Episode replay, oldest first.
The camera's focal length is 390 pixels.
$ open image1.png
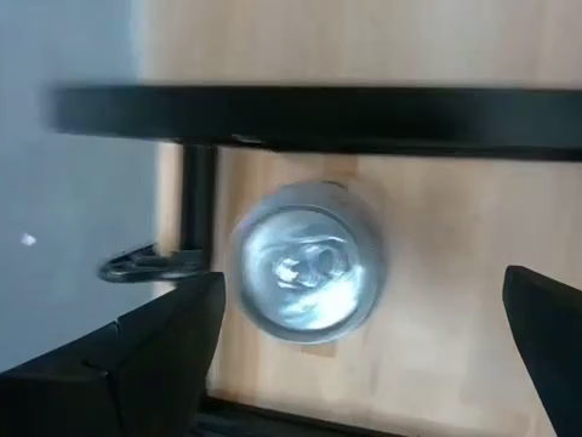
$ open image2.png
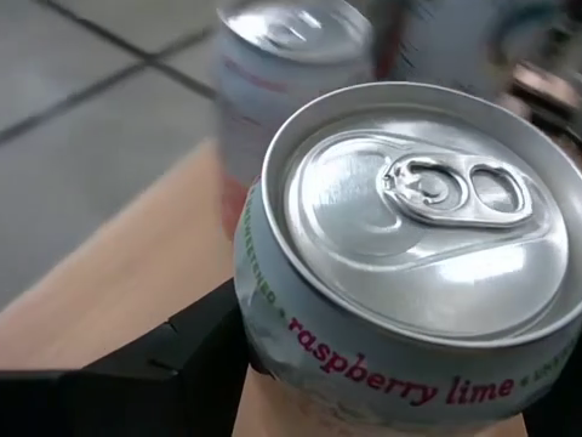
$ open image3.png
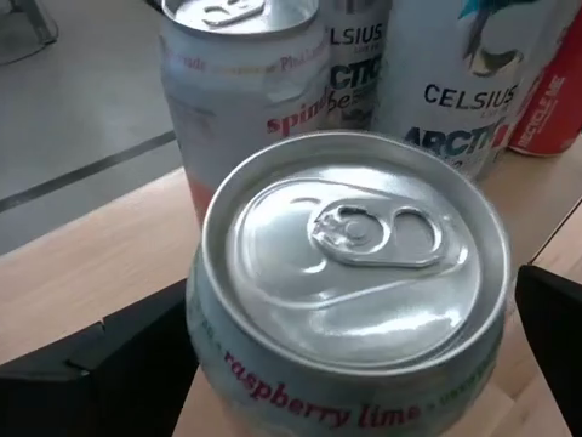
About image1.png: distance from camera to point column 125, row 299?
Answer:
51.4 inches
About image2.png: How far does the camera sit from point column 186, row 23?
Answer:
87.1 inches
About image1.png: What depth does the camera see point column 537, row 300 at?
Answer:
3.3 inches
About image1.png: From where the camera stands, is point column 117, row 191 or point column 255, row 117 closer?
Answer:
Point column 255, row 117
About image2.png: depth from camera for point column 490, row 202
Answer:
2.9 inches
